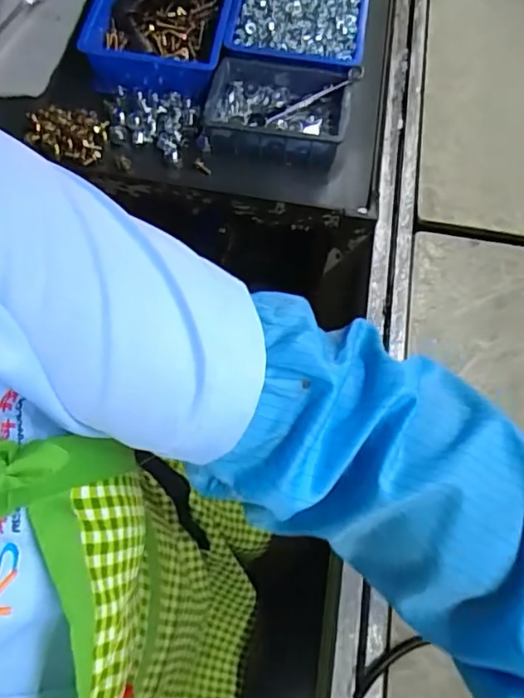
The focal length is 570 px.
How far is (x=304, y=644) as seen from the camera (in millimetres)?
977

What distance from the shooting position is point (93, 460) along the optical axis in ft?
0.872

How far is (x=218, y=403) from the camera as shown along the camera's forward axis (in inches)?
9.28

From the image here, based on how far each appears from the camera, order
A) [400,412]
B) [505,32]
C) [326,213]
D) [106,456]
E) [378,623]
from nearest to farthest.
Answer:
[400,412] < [106,456] < [378,623] < [326,213] < [505,32]

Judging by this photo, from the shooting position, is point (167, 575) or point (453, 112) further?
point (453, 112)

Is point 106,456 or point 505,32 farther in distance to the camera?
point 505,32

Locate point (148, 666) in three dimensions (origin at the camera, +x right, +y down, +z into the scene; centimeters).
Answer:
(-8.9, 24.9, 48.4)

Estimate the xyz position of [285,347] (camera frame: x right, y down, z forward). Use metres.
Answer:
(0.010, -0.002, 0.250)

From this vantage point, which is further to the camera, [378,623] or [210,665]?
[210,665]

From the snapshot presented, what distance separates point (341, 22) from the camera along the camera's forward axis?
595mm

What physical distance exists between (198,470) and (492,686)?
15.1 centimetres

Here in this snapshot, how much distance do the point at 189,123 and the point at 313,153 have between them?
5.75 inches

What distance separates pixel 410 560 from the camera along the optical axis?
0.264 meters

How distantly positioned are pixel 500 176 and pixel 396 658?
0.473 meters

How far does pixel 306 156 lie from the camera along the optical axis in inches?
23.04

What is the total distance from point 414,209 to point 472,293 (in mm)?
111

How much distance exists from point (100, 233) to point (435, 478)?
16.8cm

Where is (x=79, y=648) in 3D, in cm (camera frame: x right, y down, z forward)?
(-6.5, 10.6, 21.7)

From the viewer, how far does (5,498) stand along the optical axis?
20.8 centimetres

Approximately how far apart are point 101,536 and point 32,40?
2.015 ft

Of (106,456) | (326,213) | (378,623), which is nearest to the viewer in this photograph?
(106,456)

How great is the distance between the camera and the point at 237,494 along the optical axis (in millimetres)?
261

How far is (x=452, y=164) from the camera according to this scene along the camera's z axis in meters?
0.623
